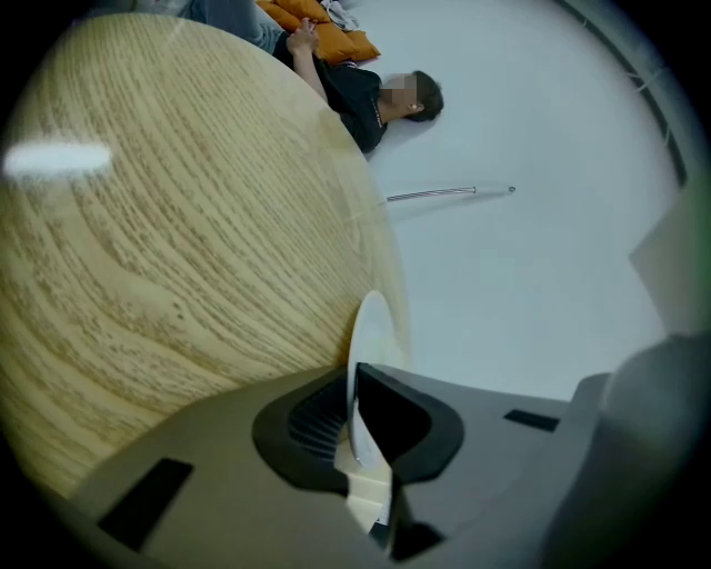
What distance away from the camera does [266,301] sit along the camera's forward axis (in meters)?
0.067

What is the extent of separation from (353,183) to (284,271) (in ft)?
0.487

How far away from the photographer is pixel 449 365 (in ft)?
2.184

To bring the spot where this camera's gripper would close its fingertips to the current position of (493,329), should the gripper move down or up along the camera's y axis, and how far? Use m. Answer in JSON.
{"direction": "down", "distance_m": 0.130}

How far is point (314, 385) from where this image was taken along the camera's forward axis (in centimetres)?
7.7

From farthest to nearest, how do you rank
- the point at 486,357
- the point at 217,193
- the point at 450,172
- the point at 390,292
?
the point at 486,357 → the point at 450,172 → the point at 390,292 → the point at 217,193

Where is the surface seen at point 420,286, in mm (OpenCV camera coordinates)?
(271, 6, 670)

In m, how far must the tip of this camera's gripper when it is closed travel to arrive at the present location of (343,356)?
0.024

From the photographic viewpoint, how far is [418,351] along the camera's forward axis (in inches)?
28.40

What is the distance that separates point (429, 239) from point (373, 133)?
1.518ft

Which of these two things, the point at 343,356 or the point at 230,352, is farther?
the point at 343,356

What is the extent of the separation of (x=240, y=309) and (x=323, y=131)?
0.550 ft

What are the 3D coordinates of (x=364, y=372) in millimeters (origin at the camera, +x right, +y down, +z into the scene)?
(6, 52, 92)

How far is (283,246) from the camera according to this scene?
0.079 meters

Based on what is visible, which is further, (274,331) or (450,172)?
(450,172)

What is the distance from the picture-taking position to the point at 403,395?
2.61 inches

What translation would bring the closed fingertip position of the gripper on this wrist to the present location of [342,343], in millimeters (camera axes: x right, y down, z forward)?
(-18, -7, 16)

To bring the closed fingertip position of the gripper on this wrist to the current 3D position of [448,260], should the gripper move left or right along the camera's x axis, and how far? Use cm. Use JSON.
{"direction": "right", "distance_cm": 35.5}

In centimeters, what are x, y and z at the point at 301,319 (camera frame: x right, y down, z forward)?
(-2.8, 1.8, 8.4)

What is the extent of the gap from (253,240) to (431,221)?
67.8 centimetres

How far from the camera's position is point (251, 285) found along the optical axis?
2.41 inches

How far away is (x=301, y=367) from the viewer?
7.9 cm

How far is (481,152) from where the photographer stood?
1.494 feet

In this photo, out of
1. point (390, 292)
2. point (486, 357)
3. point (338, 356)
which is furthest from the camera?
point (486, 357)

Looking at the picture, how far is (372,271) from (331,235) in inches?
3.33

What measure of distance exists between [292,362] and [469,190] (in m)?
0.711

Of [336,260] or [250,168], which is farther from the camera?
[336,260]
